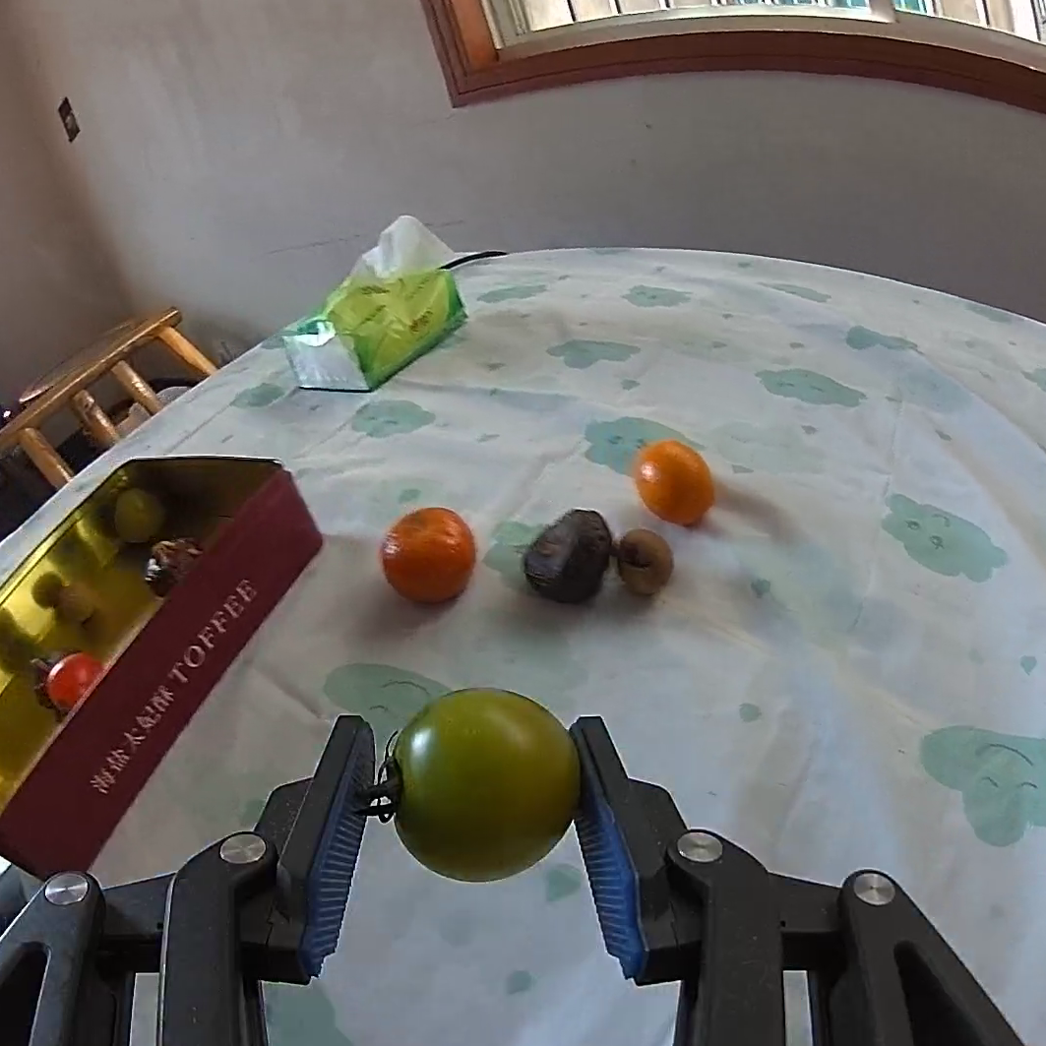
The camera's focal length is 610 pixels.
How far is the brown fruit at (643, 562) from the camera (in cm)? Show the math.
Real size ≈ 2.7 cm
Edges: (642, 528), (646, 597)
Apparent size = √((646 − 642)² + (597 − 528)²) = 69 px
Depth = focal length × real size / apparent size = 610 × 2.7 / 69 = 23.9 cm
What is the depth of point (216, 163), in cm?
131.5
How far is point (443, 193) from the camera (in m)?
1.04
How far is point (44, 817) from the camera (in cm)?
18.4
